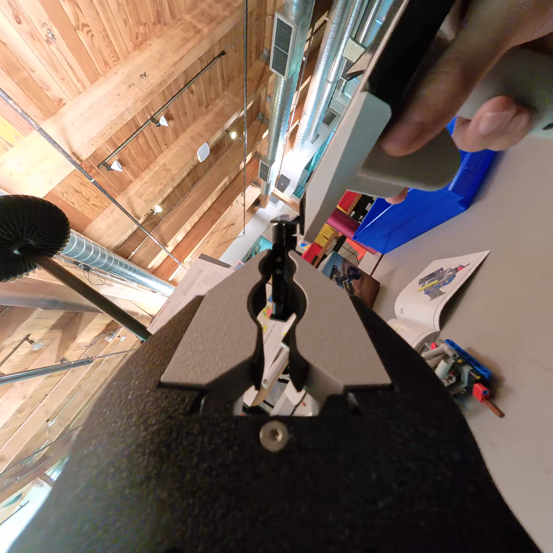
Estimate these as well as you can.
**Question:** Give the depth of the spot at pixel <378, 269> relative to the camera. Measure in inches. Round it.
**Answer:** 26 in

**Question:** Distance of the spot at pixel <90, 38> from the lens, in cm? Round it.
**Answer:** 199 cm

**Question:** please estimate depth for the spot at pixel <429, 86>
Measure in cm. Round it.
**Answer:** 9 cm

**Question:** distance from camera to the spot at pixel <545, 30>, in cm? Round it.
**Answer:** 9 cm

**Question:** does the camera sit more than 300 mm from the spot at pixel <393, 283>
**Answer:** Yes

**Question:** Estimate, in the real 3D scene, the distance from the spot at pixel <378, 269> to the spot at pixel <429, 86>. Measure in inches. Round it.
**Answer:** 24 in

